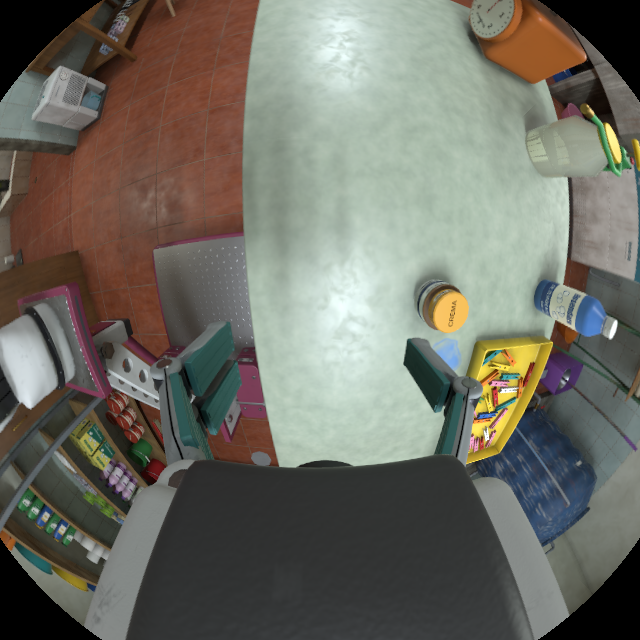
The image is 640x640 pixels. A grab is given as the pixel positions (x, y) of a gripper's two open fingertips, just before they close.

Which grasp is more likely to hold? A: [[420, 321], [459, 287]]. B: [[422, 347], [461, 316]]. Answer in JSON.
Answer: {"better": "A", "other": "slips"}

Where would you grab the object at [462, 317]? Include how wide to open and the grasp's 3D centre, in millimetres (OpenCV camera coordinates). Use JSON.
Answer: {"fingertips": [[424, 329], [455, 280]], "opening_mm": 90, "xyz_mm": [182, -22, 320]}

